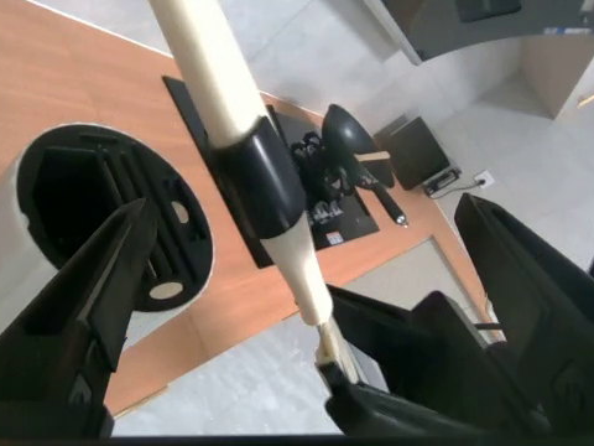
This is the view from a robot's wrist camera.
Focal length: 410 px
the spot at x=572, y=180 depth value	175.1 centimetres
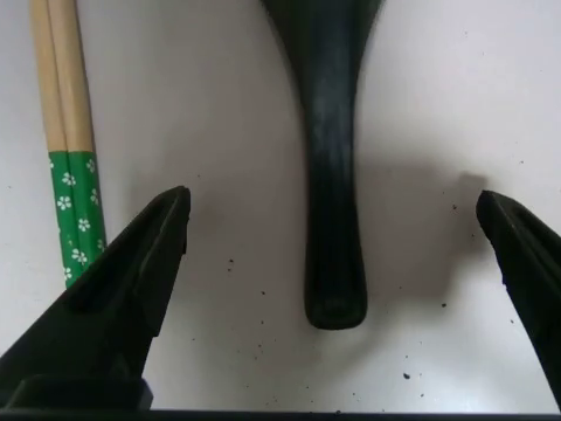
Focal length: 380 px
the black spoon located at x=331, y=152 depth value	13.2 centimetres
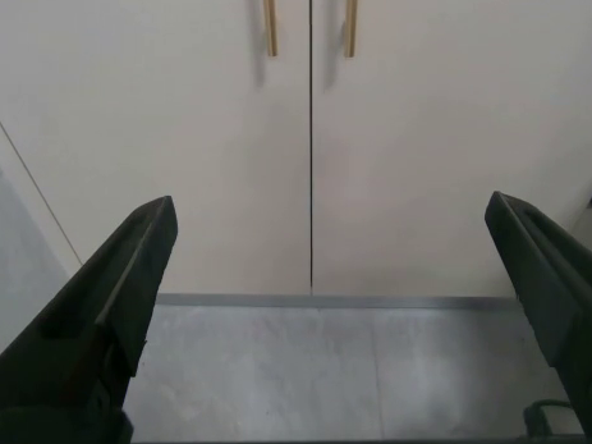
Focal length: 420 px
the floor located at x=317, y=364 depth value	82.3 centimetres
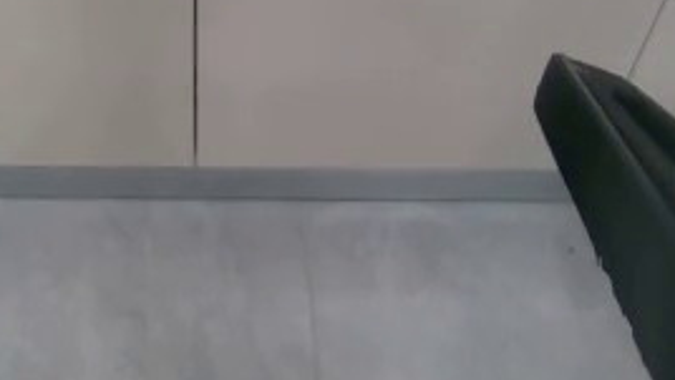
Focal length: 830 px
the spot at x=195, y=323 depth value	89.1 centimetres
